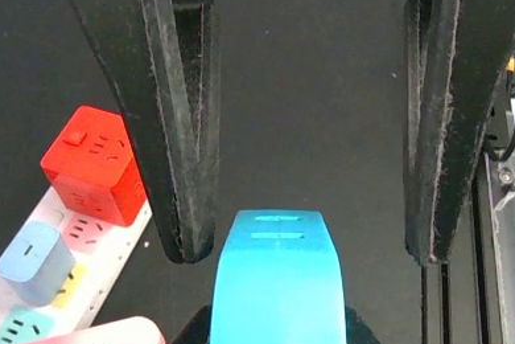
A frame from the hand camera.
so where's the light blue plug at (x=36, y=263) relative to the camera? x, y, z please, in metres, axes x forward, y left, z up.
[0.333, 0.153, -0.069]

